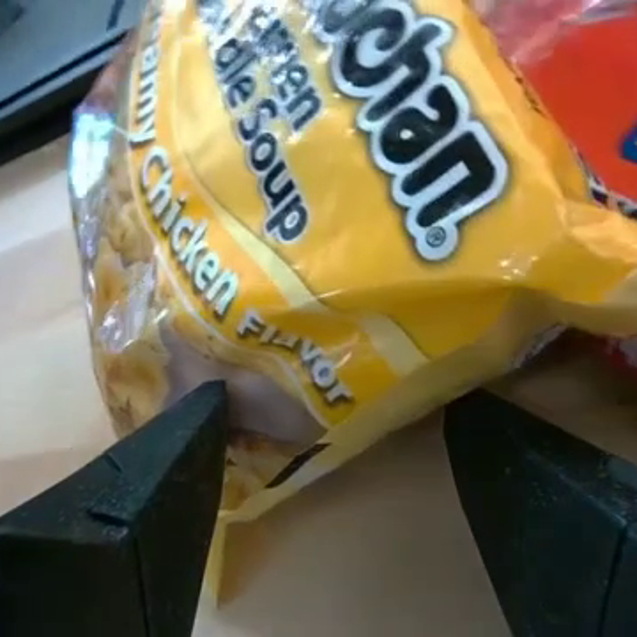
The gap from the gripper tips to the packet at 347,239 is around 4 cm.
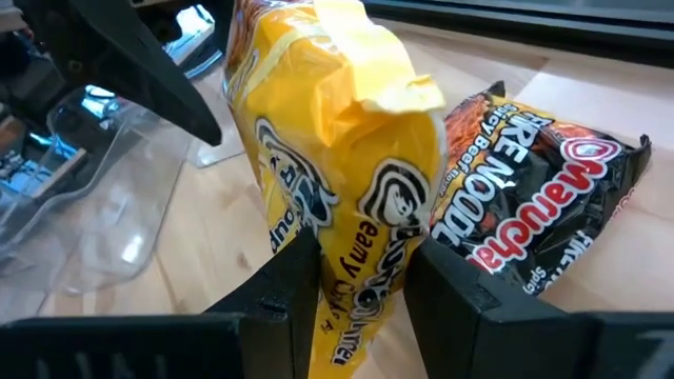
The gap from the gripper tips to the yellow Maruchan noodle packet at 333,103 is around 5 cm.
